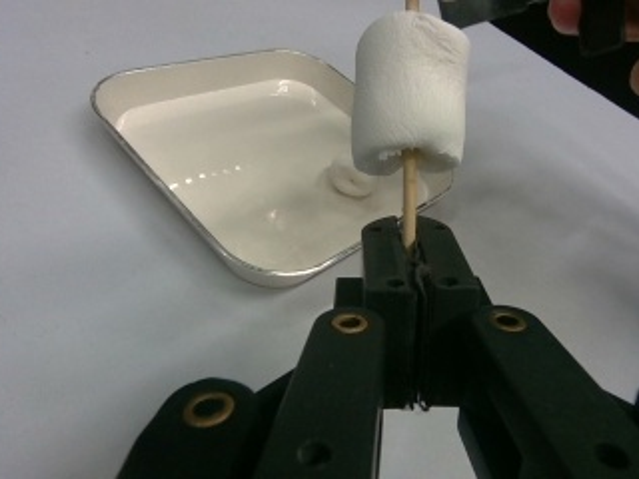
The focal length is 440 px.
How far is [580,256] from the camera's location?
0.827 ft

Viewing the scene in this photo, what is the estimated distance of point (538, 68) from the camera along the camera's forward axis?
1.468 ft

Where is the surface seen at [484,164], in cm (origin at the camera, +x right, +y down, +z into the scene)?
(11.5, -5.2, 29.3)

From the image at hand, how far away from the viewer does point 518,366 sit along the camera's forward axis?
6.0 cm

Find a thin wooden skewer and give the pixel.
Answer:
(410, 198)

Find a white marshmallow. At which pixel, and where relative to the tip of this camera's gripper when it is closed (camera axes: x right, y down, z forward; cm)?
(410, 92), offset (0.3, -4.6, -0.1)

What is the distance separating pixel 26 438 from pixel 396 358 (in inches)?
4.69

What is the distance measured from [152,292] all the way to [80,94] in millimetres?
134

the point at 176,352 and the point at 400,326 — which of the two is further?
the point at 176,352

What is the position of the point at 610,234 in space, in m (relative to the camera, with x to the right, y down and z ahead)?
(0.197, -0.003, 0.275)

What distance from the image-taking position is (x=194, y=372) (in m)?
0.157

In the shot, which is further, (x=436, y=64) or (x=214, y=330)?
(x=214, y=330)

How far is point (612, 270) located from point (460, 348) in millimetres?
231

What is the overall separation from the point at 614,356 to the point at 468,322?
186 mm

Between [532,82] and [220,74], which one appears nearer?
[220,74]

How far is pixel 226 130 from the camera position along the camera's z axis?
9.78 inches

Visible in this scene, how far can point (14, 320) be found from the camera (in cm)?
15.6

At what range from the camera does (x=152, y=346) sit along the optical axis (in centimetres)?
16.0

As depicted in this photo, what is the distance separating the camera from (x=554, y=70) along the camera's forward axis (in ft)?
1.504
